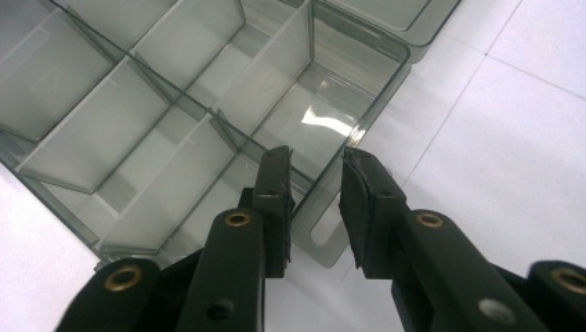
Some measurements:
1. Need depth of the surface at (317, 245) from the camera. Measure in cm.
Somewhere near 13.5 cm.
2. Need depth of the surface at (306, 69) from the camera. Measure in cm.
Somewhere near 16.2 cm.
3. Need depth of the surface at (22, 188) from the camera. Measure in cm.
Somewhere near 15.8 cm.
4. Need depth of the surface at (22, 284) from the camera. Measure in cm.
Somewhere near 14.2 cm.
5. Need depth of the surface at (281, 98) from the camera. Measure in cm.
Somewhere near 15.8 cm.
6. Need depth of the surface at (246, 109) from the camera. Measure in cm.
Somewhere near 13.5 cm.
